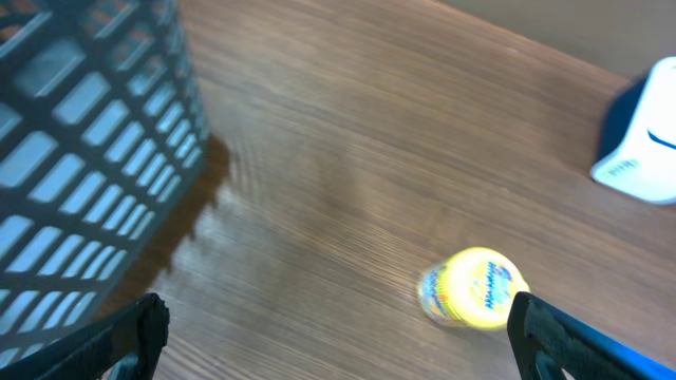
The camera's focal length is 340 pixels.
Sideways distance, fingertips to the grey basket near (104, 132)?
A. 4.9 inches left
B. 4.9 inches right
A
Operator check: the yellow can near (470, 285) left or right of TCP?
A. left
B. right
B
Tell me the distance from the viewpoint to the yellow can near (470, 285).
A. 4.7 inches
B. 6.7 inches
C. 9.5 inches
C
